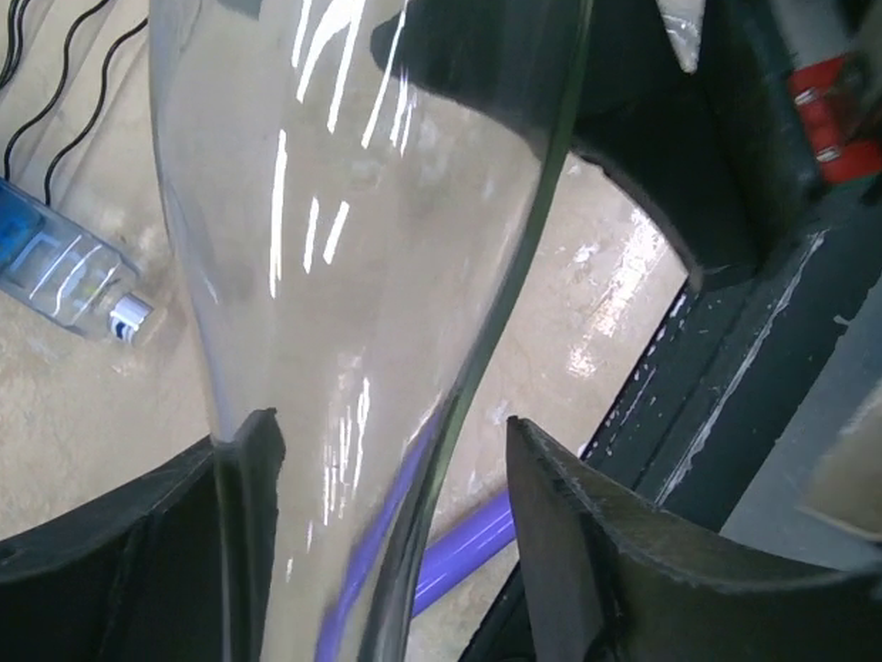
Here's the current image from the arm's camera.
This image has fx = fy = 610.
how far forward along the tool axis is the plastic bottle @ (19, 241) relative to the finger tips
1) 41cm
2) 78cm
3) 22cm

3)

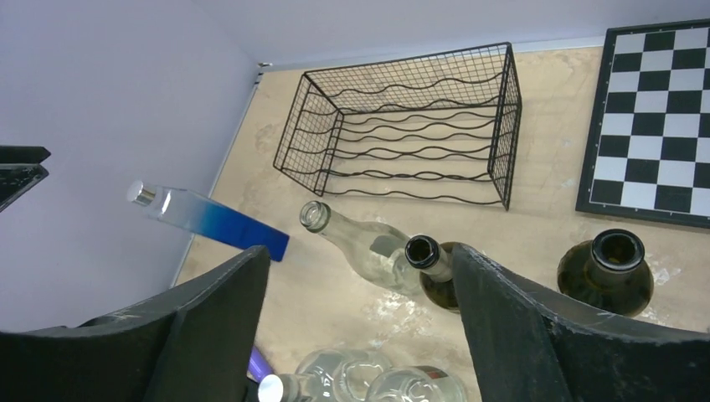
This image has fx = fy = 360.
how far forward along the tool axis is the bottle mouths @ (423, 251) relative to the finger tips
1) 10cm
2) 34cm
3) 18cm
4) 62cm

1)

